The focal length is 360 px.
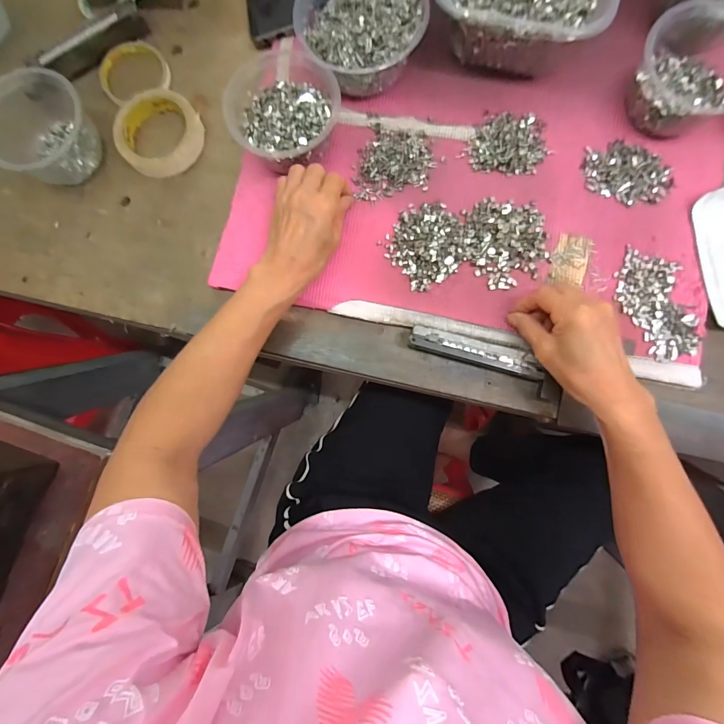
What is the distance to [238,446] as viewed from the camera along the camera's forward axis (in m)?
0.79

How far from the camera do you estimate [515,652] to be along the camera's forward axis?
11.14 inches

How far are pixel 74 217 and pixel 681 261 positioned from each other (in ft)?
2.25

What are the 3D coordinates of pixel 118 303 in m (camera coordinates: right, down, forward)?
(-0.282, -0.068, 0.415)

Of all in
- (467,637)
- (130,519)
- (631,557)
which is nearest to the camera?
(130,519)

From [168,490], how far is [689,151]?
624mm

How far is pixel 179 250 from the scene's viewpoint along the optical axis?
0.41m

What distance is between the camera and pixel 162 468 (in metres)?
0.30

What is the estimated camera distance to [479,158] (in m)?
0.40

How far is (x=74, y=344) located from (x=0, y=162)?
2.084 feet

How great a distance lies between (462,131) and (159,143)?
0.36 metres

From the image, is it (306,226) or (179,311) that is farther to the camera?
(179,311)

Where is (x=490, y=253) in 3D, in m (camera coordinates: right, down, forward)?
(0.137, -0.116, 0.383)

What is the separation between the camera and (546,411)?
0.38m

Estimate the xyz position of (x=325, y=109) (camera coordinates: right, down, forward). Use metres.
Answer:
(-0.037, -0.255, 0.363)

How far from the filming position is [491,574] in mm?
520

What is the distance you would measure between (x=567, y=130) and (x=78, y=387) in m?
0.94

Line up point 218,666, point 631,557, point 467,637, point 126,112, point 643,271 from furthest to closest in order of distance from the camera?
1. point 126,112
2. point 643,271
3. point 631,557
4. point 467,637
5. point 218,666

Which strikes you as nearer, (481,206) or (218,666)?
(218,666)

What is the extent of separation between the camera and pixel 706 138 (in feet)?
1.27

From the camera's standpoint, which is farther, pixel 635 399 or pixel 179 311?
pixel 179 311

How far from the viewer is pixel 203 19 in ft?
1.48

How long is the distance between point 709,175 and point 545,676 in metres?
0.51
